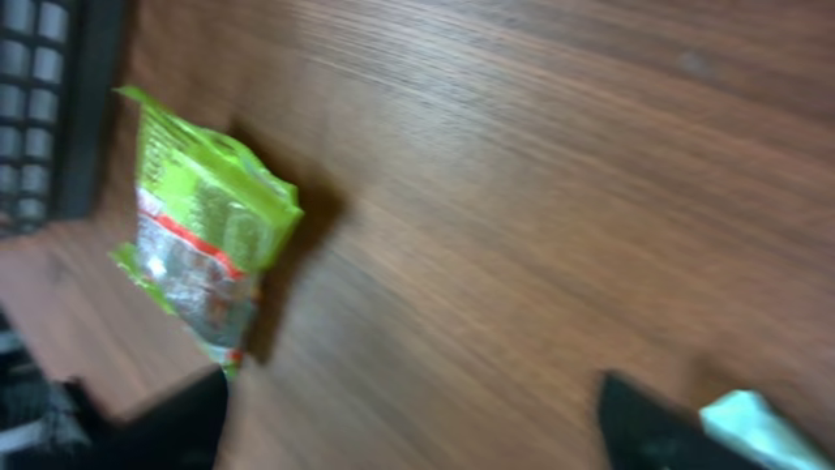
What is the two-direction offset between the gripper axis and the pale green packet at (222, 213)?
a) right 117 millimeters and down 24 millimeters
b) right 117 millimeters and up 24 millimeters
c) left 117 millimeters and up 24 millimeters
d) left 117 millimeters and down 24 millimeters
d) left 117 millimeters and down 24 millimeters
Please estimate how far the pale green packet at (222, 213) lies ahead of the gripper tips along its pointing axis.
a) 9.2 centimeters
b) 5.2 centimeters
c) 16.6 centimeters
c) 16.6 centimeters
